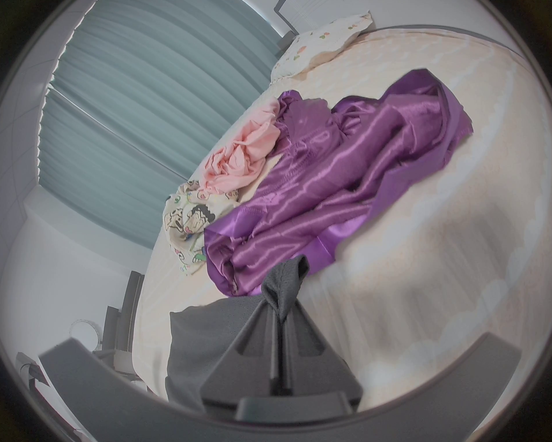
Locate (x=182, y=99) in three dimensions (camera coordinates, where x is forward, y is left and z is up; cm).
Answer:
(98.2, 84.1, 109.1)

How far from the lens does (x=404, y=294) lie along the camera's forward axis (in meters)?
0.070

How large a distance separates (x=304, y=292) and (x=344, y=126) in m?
0.192

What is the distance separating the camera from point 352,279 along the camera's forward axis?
0.320 feet

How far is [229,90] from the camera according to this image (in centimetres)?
104.7

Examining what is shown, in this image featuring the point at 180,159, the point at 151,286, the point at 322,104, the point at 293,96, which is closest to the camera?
the point at 322,104

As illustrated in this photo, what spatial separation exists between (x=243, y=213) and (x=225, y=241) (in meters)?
0.045

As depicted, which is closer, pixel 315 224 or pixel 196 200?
pixel 315 224

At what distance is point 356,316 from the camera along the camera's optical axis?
0.083 metres

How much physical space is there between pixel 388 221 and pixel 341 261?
0.155ft

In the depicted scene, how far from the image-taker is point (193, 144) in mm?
1302

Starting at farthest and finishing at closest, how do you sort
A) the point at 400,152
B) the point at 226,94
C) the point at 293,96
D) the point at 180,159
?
the point at 180,159, the point at 226,94, the point at 293,96, the point at 400,152

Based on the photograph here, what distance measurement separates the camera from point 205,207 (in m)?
0.221

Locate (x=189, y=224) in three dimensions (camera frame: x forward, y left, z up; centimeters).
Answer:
(21.9, 13.8, -0.6)

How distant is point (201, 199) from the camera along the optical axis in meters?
0.246

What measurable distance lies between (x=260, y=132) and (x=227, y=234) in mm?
165

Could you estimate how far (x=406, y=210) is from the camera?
9.0 centimetres

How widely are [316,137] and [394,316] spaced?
162mm

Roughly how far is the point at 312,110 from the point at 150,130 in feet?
5.655

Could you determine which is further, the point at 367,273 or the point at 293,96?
the point at 293,96

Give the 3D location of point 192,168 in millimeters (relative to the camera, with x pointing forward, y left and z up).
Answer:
(1478, 922, 574)

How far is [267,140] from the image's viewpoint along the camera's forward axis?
0.740ft

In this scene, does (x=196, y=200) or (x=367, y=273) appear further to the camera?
(x=196, y=200)
